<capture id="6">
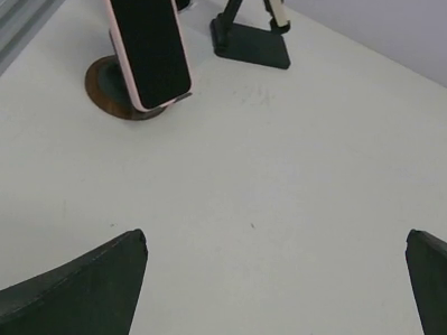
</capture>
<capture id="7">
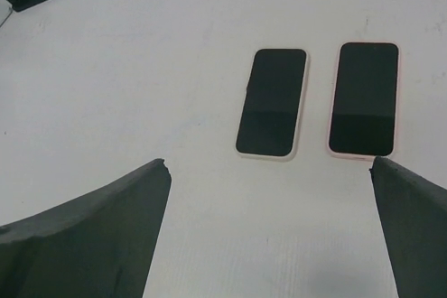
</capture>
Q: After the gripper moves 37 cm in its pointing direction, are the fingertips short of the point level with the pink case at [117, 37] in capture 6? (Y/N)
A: N
